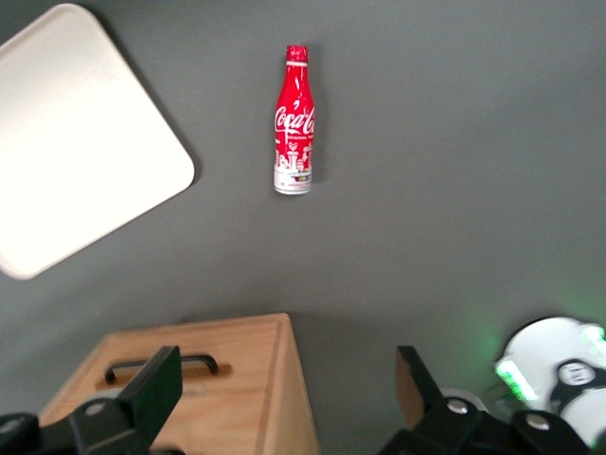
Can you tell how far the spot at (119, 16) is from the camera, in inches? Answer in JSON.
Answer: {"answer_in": 18}
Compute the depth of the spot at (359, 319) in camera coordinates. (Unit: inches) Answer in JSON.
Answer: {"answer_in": 25}
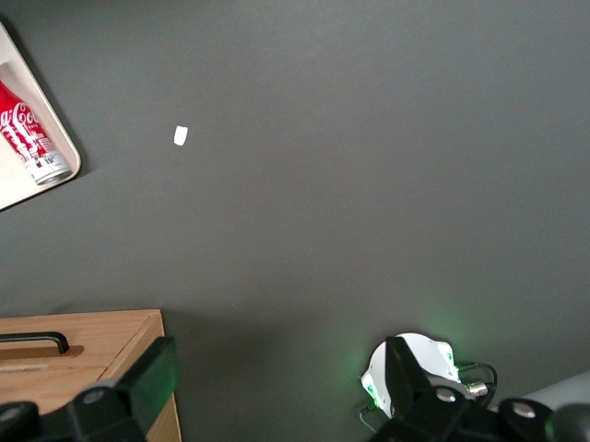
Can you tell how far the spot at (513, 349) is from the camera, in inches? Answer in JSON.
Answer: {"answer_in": 28}
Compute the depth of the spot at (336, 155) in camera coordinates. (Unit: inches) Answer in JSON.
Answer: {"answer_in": 24}
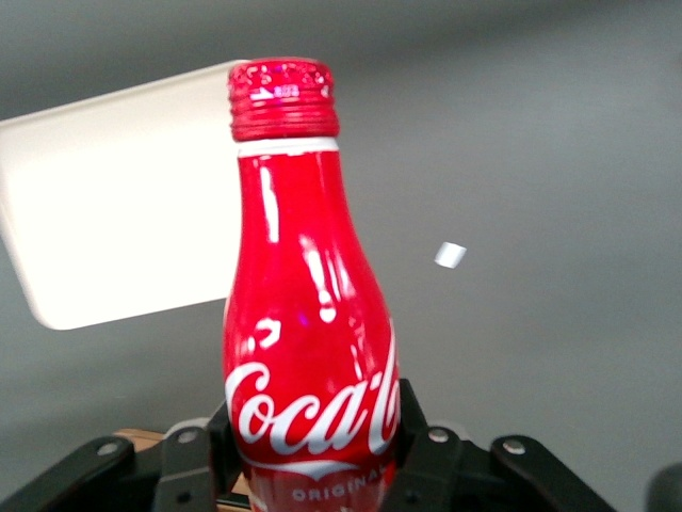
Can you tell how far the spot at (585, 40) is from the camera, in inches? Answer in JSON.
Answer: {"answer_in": 18}
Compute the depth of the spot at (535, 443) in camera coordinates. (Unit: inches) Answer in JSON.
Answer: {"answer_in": 4}
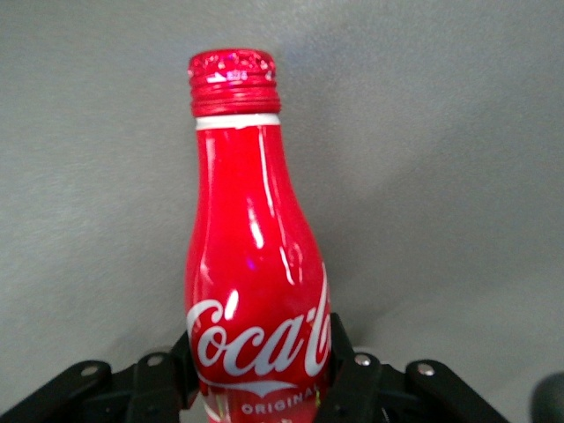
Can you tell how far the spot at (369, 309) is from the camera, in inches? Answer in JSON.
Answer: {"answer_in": 6}
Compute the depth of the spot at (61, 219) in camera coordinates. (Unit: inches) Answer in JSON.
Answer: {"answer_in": 6}
